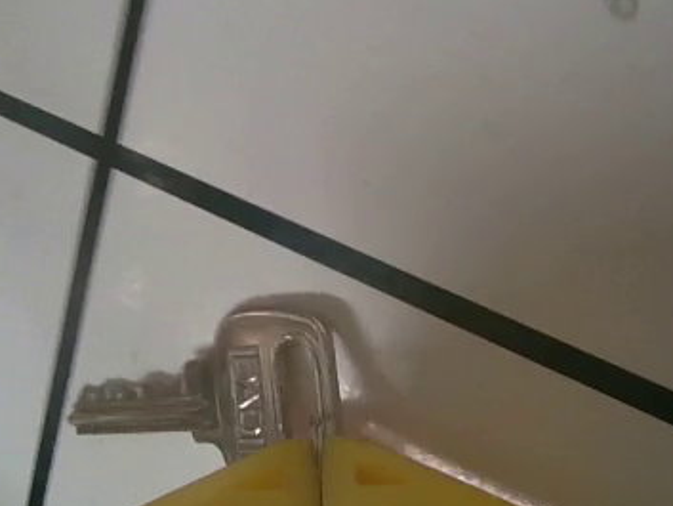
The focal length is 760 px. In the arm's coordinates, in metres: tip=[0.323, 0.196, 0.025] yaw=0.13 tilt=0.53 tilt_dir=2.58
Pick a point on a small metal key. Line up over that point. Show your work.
Small metal key: at (239, 400)
Going straight down, the gripper lands at: (362, 434)
Error right in the picture ≈ -0.019 m
Error up in the picture ≈ 0.003 m
Picture right, in the arm's axes = (cos(yaw), sin(yaw)) = (cos(0.13), sin(0.13)) = (0.992, 0.130)
Picture up, in the arm's axes = (-sin(yaw), cos(yaw)) = (-0.130, 0.992)
Move = error right × picture right + error up × picture up = -0.019 × (0.992, 0.130) + 0.003 × (-0.130, 0.992) = (-0.019, 0.001) m
New position = tip + move = (0.323, 0.196) + (-0.019, 0.001) = (0.304, 0.197) m
Length of the move = √((-0.019)² + 0.001²) = 0.019 m
Lined up before moving (within 0.02 m)? 0.019 < 0.02, so yes
